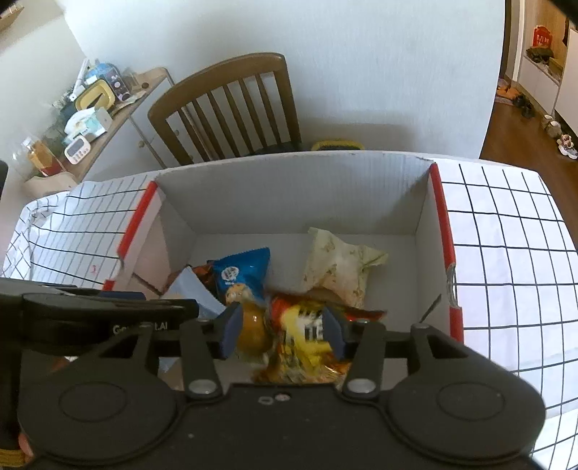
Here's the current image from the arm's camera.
From where the picture was taken, the spot at pixel 152,150 is about 82 cm away.
Measured point to point, the spot at pixel 439,86 and the spot at pixel 323,102 are 46 cm apart.
The spot at pixel 439,86 appears at a camera distance of 75 cm.
In camera coordinates, the spot at pixel 325,255 has a depth of 25 cm.
The z-distance from the camera to the spot at pixel 398,216 is 25 cm.
The z-distance from the camera to the spot at pixel 216,197 is 28 cm.
Taking depth into account, the spot at pixel 423,416 and the spot at pixel 216,197 are 27 cm apart.
Seen from the camera, the spot at pixel 323,102 lies at a depth of 93 cm.
